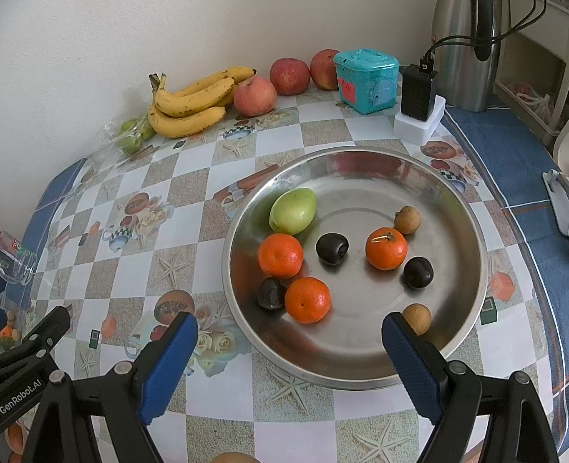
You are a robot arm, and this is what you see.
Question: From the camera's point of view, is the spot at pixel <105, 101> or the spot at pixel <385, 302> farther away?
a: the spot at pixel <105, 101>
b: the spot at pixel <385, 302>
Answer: a

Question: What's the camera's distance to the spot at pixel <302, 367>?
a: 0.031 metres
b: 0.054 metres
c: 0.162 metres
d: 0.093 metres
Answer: c

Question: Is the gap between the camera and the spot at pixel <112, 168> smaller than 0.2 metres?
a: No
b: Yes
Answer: a

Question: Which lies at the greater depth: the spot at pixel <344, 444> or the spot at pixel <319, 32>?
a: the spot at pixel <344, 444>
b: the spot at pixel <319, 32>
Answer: b

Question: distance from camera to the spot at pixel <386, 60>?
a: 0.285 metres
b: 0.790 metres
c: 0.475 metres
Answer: a

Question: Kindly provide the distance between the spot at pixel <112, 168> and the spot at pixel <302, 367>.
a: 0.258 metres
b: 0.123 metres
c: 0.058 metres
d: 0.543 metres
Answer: d

